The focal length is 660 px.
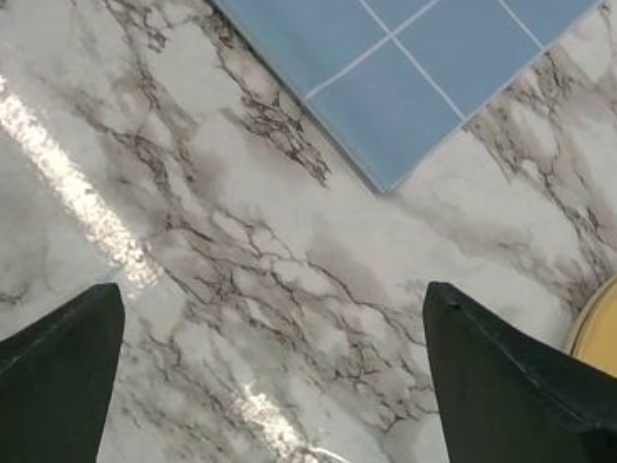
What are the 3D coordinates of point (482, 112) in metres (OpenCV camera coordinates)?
(0.111, -0.076, 0.420)

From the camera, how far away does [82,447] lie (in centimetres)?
12.4

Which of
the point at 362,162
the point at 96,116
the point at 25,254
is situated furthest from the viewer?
the point at 362,162

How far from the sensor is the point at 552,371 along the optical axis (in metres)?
0.09

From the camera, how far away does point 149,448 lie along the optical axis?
33.2 centimetres

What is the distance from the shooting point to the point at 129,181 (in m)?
0.35

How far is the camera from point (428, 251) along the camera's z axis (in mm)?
391

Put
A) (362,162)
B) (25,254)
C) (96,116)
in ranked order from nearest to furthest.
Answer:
(25,254) < (96,116) < (362,162)

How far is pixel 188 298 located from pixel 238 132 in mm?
99

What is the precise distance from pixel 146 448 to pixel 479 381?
0.26m

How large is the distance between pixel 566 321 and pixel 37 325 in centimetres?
35.5

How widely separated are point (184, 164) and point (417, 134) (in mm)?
143

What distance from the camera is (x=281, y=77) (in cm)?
38.6

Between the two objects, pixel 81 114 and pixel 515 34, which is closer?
pixel 81 114

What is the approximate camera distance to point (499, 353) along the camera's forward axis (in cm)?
10.0

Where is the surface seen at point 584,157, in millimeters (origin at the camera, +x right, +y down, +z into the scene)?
(182, -49, 433)

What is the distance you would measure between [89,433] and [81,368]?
0.01 m

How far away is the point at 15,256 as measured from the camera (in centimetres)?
33.4

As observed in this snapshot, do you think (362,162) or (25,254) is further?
(362,162)

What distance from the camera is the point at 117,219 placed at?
0.35 m

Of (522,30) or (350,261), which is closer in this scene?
(350,261)

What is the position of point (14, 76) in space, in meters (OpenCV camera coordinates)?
(-0.160, -0.085, 0.351)

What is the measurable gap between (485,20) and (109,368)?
37.3cm
